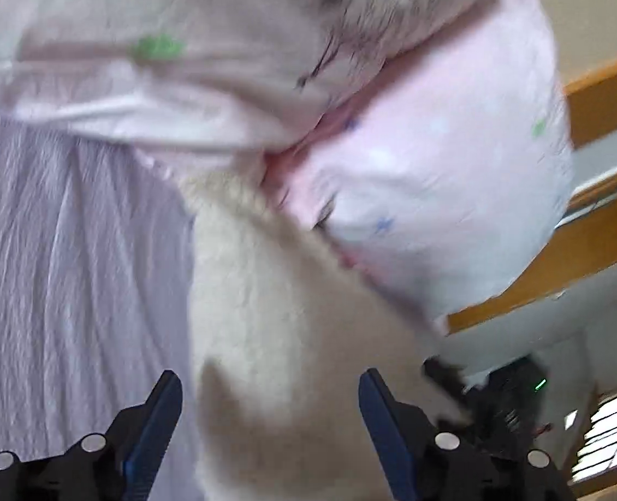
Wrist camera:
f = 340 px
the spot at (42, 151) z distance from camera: 119 mm
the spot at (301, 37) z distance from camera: 158 mm
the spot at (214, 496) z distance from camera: 121 mm
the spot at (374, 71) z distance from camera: 215 mm
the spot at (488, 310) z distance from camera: 1668 mm
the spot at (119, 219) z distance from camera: 152 mm
